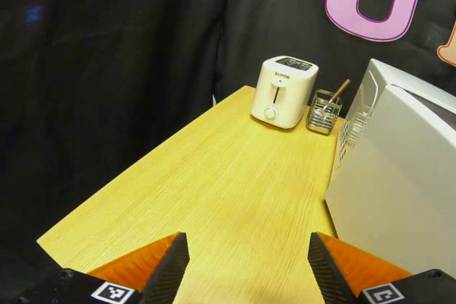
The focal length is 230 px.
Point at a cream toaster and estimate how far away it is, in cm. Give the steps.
Pixel: (285, 91)
Opposite edges: (257, 82), (307, 100)
Size in the image = sqrt((307 - 257)^2 + (100 - 82)^2) = 53 px
Actual size: about 13.0 cm
Depth = focal length * actual size / size in the image = 230 * 13.0 / 53 = 56.4 cm
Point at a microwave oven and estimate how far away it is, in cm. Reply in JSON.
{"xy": [426, 191], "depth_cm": 17.2}
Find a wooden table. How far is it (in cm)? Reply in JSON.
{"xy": [229, 199], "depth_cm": 35.7}
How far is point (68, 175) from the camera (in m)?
0.432
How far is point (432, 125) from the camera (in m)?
0.180
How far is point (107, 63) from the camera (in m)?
0.427
